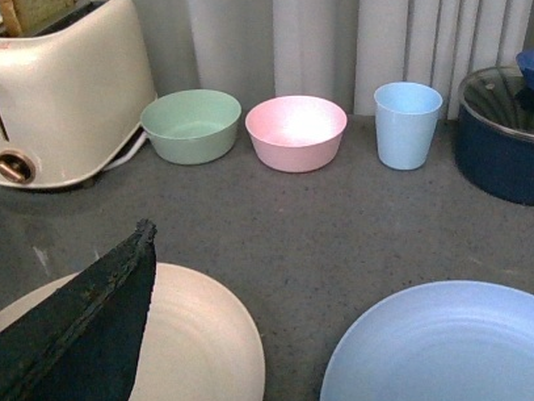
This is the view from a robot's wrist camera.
[INFO] sideways move to the light blue plate at (458, 358): 9.0 centimeters to the right.
[INFO] forward distance from fingertips along the tool axis to the light blue plate at (458, 358): 17.4 centimeters.
[INFO] L/R offset from the gripper to the cream plate at (198, 388): 9.7 centimeters to the left.
[INFO] TCP approach offset of the cream plate at (198, 388): 14.6 centimeters.
[INFO] the cream plate at (198, 388) vertical displacement from end effector boresight, wrist camera: 26.7 centimeters down.
